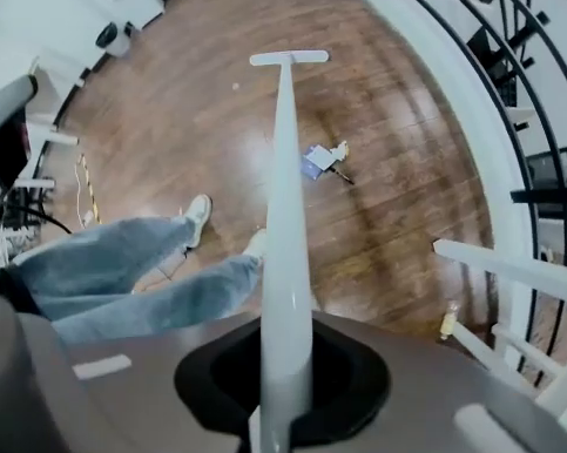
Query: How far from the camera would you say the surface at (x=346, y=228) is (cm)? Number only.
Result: 71.0
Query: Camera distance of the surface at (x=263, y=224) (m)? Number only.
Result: 0.775
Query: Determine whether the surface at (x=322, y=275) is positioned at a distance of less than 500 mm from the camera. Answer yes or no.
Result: no
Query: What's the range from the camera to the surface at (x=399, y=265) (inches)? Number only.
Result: 26.8
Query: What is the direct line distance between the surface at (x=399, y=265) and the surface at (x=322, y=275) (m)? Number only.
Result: 0.349
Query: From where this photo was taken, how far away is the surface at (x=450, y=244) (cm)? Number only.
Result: 54.5
